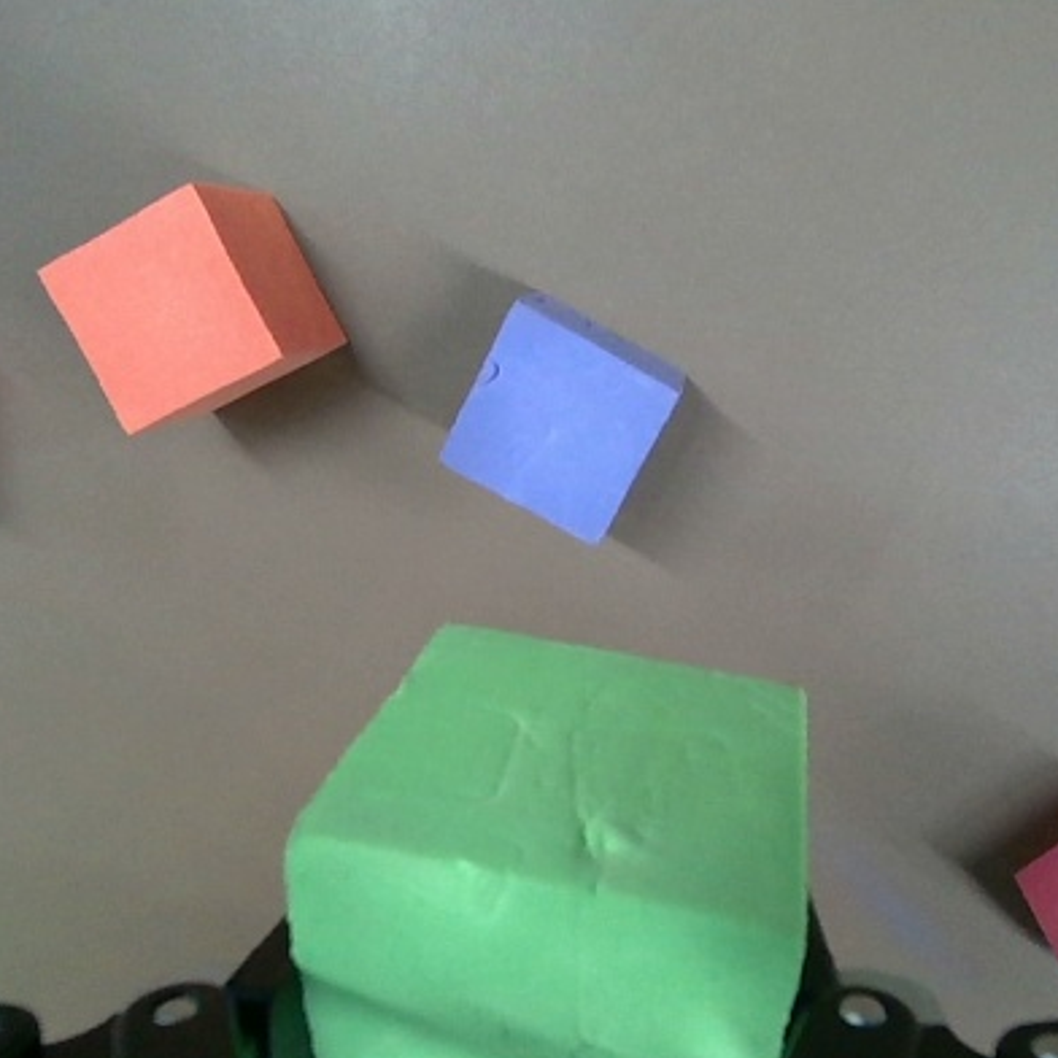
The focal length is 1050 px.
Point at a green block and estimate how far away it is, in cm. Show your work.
Location: (549, 900)
Endpoints: (290, 905), (805, 905)
Size in pixels = 805 − 290 = 515 px
Actual size ≈ 5.9 cm
Distance = focal length × actual size / size in pixels = 1050 × 5.9 / 515 = 12.0 cm
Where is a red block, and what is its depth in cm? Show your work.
Location: (195, 306)
Endpoints: (87, 356), (298, 248)
Size in pixels = √((298 − 87)² + (356 − 248)²) = 237 px
Actual size ≈ 8.2 cm
Distance = focal length × actual size / size in pixels = 1050 × 8.2 / 237 = 36.3 cm
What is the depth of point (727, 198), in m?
0.369
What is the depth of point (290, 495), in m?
0.410
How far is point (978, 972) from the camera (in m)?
0.448
